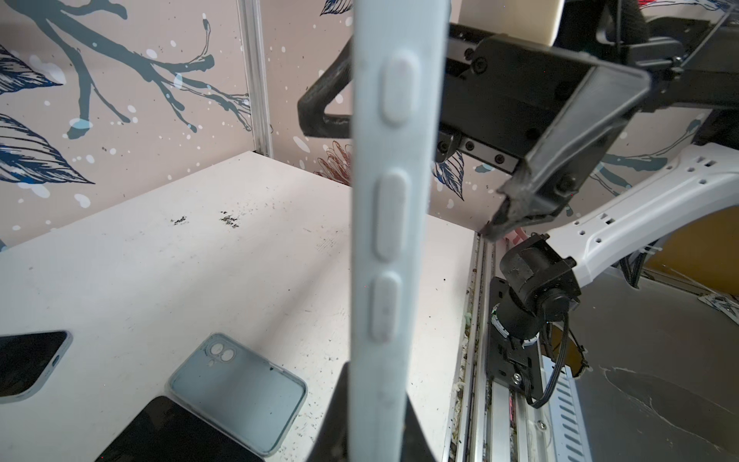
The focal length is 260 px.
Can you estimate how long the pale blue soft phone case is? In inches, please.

6.0

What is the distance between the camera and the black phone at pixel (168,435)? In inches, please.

10.3

